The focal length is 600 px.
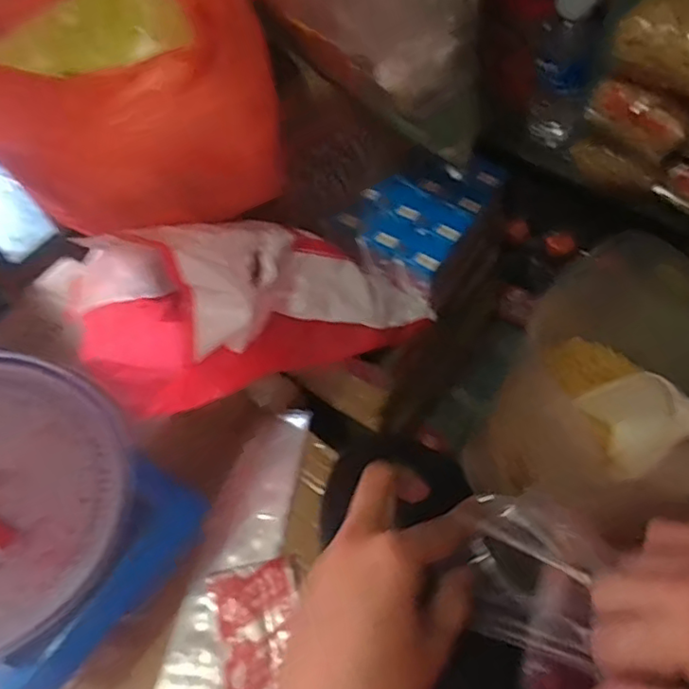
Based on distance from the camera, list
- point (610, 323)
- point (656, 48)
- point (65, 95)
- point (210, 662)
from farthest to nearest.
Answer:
point (610, 323), point (210, 662), point (656, 48), point (65, 95)

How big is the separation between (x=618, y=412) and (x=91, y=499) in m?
0.45

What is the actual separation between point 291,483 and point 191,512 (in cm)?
11.5

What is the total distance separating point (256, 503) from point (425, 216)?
1.160ft

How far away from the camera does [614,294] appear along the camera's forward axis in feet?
2.62

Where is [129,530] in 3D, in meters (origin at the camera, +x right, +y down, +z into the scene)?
(-0.172, 0.148, 0.506)

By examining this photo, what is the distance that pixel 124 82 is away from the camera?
1.028 feet

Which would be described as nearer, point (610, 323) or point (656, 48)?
point (656, 48)

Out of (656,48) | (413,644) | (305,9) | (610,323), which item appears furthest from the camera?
(610,323)

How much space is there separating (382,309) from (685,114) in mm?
316

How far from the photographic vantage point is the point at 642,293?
0.78 metres

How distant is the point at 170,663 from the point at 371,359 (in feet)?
1.11

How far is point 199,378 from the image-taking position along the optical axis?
51.2 cm

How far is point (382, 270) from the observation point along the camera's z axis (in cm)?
63.9

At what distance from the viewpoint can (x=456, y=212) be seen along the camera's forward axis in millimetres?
621

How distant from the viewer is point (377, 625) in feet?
0.82

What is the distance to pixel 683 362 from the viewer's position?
80.5 centimetres

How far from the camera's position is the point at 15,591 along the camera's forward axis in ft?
1.51

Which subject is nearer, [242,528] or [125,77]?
[125,77]

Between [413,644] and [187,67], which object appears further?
[187,67]

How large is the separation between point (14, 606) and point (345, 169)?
45.0cm

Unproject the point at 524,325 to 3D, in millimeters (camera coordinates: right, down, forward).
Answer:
(276, -31, 889)

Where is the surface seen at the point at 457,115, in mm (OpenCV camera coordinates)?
(89, -180, 451)
